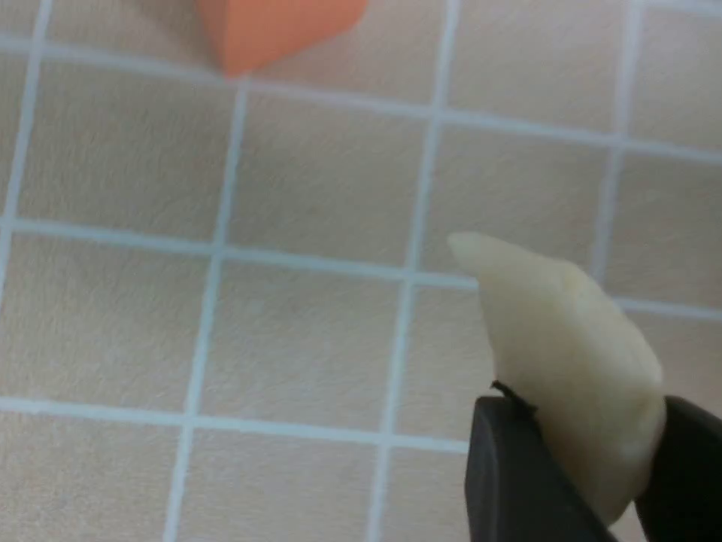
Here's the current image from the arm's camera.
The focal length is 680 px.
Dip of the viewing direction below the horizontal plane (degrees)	79
